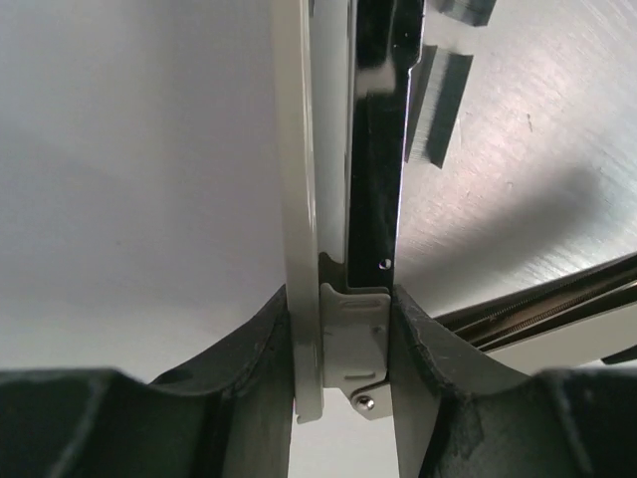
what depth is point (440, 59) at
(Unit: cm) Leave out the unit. 13.3
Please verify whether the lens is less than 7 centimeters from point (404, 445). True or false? false
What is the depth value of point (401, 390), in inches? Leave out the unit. 4.2
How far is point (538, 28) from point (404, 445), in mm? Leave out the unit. 132
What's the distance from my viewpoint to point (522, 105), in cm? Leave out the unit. 14.2
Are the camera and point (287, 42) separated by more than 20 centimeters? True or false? false
